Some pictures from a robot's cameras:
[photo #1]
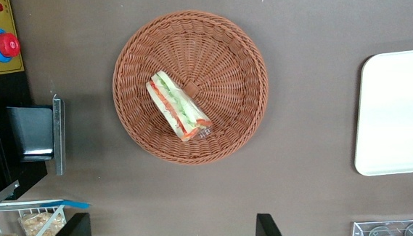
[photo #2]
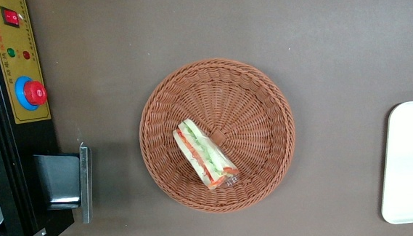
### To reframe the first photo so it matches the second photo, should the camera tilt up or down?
up

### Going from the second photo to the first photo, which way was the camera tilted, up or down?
down

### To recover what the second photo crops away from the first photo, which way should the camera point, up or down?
down

